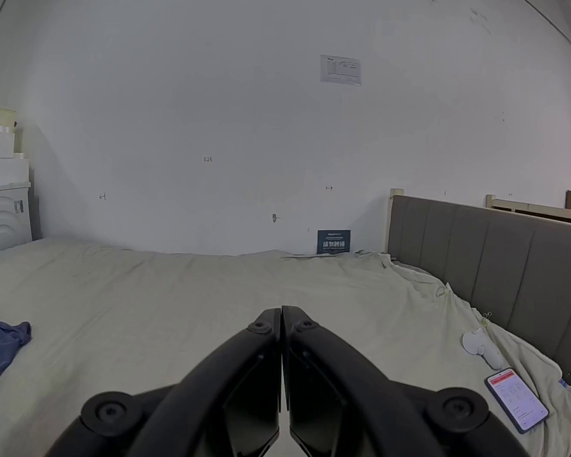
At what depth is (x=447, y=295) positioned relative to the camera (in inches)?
25.13

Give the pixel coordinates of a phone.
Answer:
(515,399)

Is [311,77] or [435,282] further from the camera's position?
[311,77]

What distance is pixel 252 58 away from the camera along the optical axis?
41.15 inches

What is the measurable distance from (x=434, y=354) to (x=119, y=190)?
1.49 meters

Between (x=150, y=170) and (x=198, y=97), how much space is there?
44.8cm

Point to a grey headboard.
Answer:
(520, 273)

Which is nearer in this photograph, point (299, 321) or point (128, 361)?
point (299, 321)

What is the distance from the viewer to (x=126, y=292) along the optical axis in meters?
0.67

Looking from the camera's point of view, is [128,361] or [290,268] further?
[290,268]

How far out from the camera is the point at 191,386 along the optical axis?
0.06 m

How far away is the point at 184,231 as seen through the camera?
47.10 inches

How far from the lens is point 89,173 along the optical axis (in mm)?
1094

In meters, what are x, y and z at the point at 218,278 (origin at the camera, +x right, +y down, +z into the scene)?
(-0.242, 0.185, 0.867)

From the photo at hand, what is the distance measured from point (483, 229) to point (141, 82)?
1.63 metres

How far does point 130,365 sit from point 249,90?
1.20m

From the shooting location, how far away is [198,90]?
1.06m

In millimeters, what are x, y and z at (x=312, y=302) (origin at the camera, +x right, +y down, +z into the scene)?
(78, 220, 709)

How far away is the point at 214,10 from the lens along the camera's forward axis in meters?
0.96
